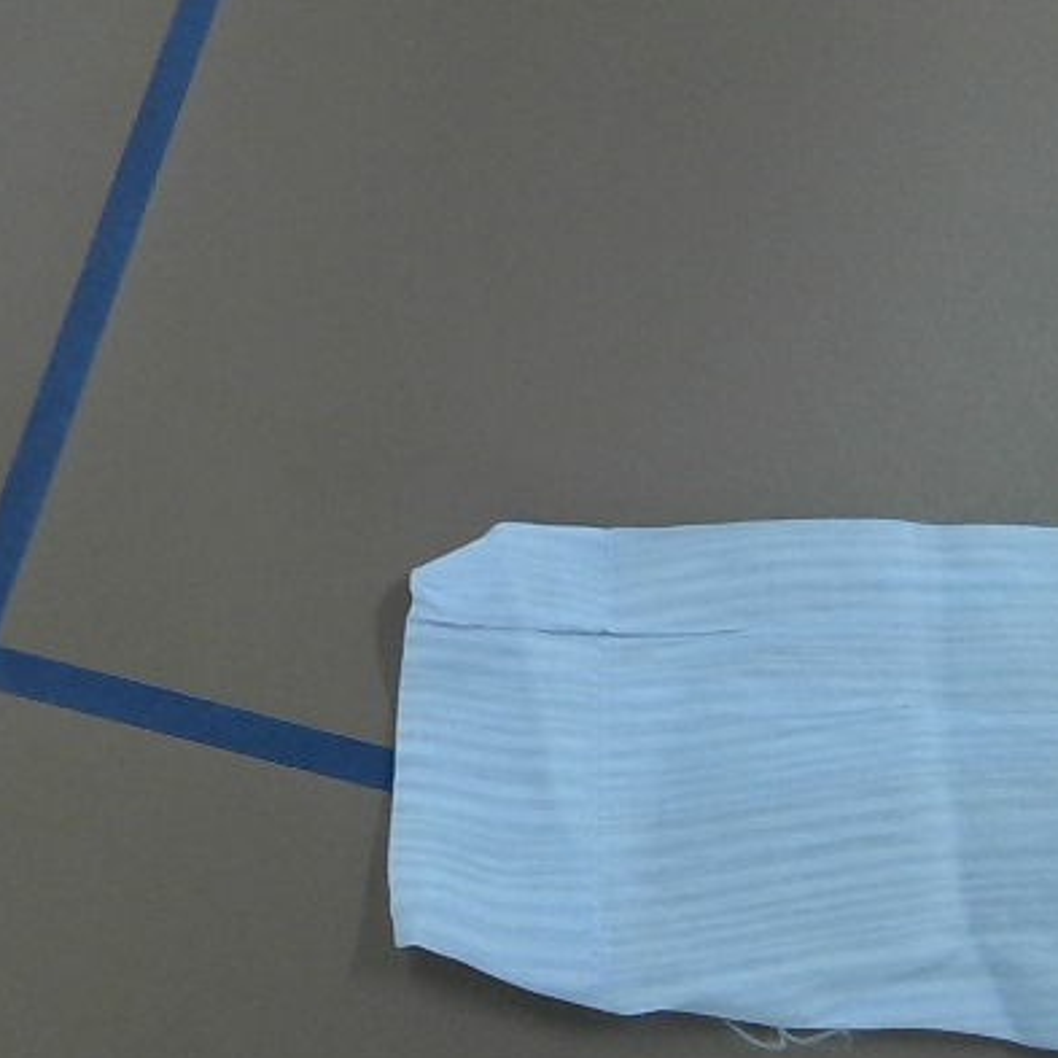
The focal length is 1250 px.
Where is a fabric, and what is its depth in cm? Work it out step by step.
Pixel: (795, 773)
Endpoints: (822, 1025), (856, 520)
Size in pixels = sqrt((856 - 822)^2 + (1025 - 520)^2) = 506 px
Actual size: about 12.2 cm
Distance = focal length * actual size / size in pixels = 1250 * 12.2 / 506 = 30.1 cm
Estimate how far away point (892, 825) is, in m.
0.298
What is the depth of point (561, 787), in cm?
29.0
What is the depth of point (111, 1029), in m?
0.269
